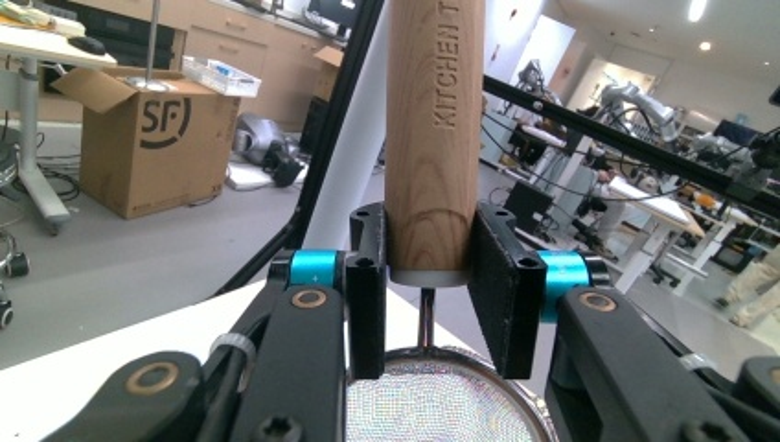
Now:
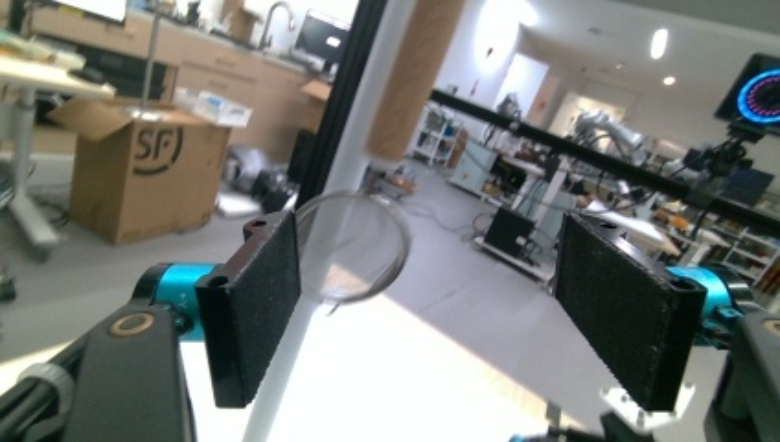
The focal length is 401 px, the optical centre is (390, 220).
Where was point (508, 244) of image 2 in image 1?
[524, 219]
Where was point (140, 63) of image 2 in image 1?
[146, 29]
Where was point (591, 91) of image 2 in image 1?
[619, 56]
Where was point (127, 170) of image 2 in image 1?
[135, 142]
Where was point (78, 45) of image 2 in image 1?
[82, 9]
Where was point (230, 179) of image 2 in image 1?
[242, 150]
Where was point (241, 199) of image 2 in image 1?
[253, 171]
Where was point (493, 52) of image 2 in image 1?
[517, 14]
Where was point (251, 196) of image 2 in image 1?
[262, 167]
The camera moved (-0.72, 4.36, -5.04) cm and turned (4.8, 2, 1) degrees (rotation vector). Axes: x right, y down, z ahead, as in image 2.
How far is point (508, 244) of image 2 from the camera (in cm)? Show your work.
Same point in image 1: (524, 219)
Lens distortion: small
Corrected for the turn = (524, 219) rotated by (-4.8, -2, -1) degrees = (509, 250)
Disparity in y = 250 - 244 = 6 px, too small to triangulate
Estimated depth ≈ 311.0 cm
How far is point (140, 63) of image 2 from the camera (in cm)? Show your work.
Same point in image 1: (146, 29)
Lens distortion: small
Corrected for the turn = (146, 29) rotated by (-4.8, -2, -1) degrees = (132, 69)
Disparity in x = 132 - 140 = -8 px, too small to triangulate
Estimated depth ≈ 228.4 cm
